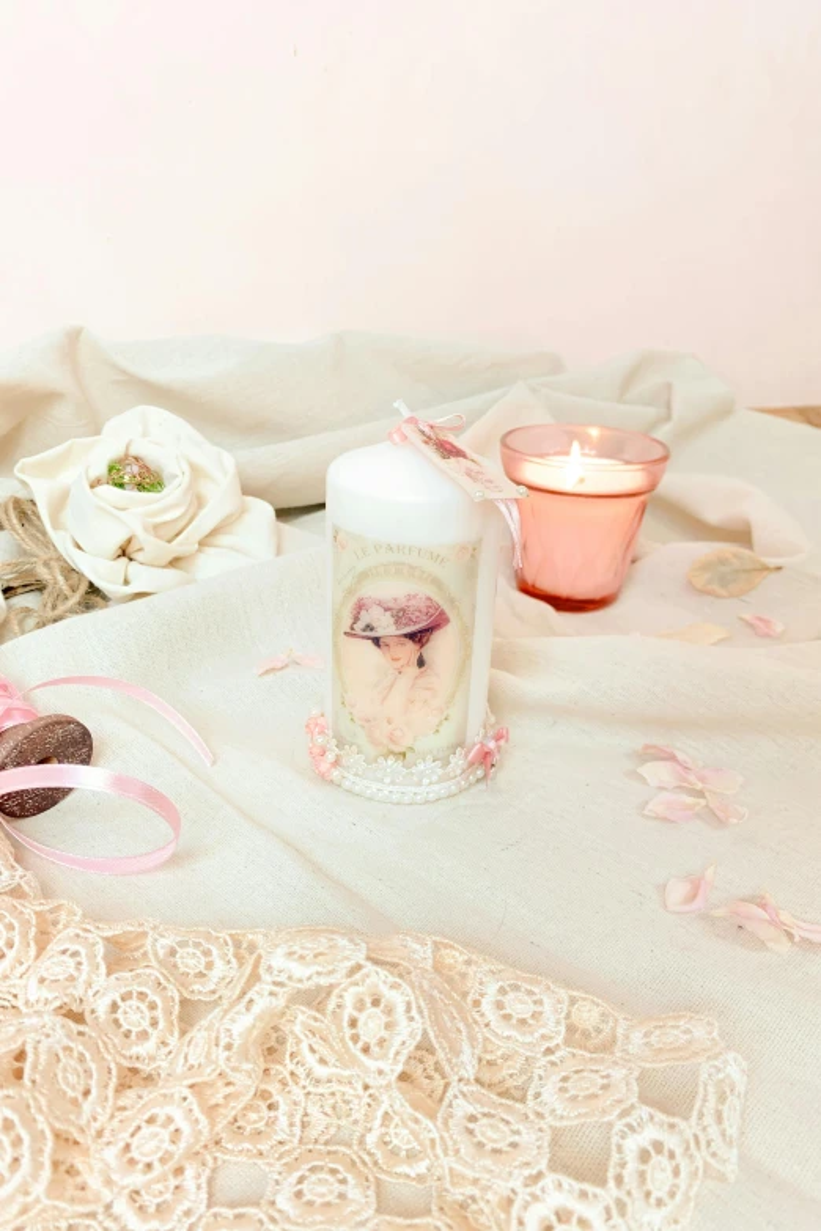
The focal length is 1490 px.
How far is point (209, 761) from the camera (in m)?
0.59
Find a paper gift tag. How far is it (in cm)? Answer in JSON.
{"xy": [460, 463], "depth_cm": 52.6}
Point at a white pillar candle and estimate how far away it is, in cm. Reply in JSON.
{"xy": [408, 606], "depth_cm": 53.9}
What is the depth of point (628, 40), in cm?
91.4
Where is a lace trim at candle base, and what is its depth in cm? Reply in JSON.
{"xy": [397, 771], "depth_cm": 56.6}
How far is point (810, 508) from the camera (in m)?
0.87
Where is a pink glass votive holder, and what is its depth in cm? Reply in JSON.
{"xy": [581, 508], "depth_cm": 72.5}
